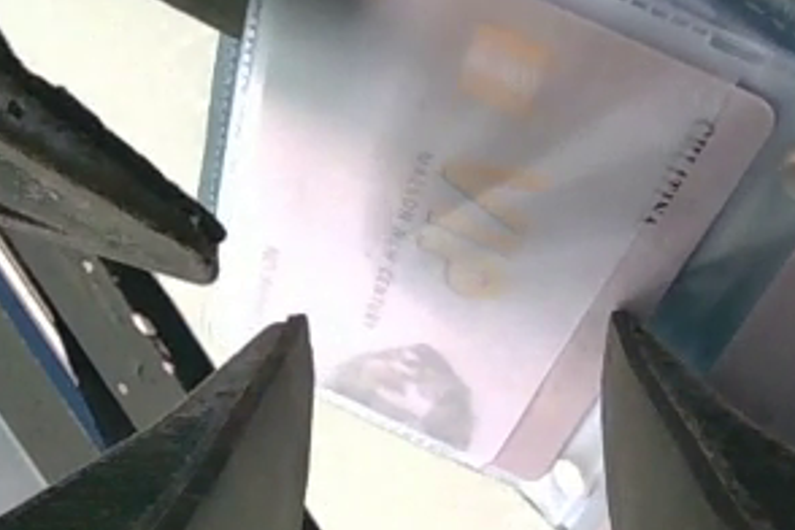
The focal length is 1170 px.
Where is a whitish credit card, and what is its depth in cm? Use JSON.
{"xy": [461, 125], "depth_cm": 13.6}
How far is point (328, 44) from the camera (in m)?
0.136
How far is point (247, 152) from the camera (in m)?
0.158
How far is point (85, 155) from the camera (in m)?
0.114
